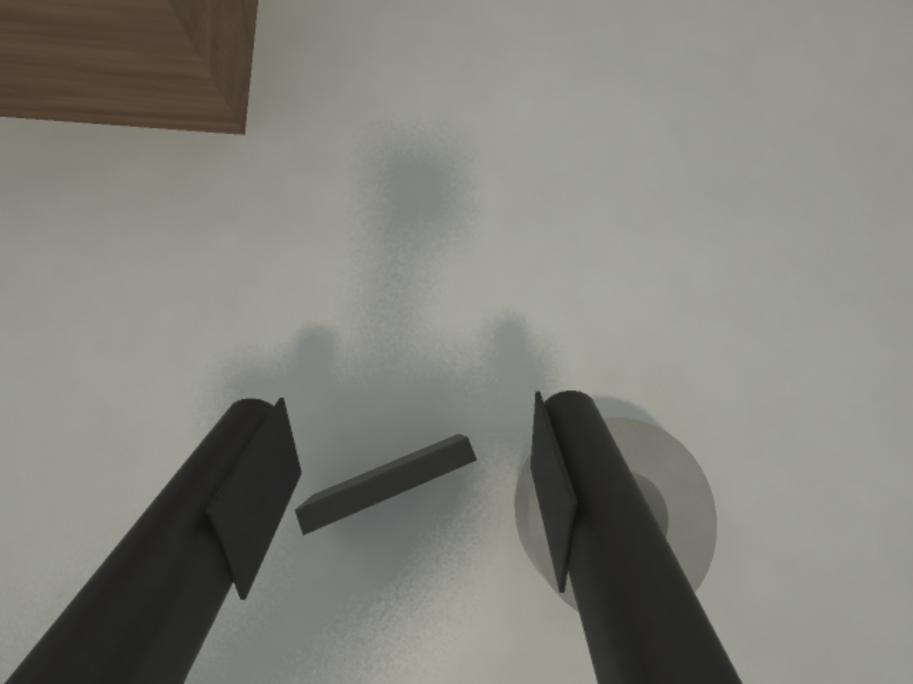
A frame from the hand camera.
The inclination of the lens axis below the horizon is 78 degrees.
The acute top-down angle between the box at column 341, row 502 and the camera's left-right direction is 22 degrees.
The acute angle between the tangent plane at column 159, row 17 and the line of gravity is 0 degrees.
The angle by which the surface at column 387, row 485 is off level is 0 degrees.
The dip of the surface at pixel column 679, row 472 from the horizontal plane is 0 degrees.
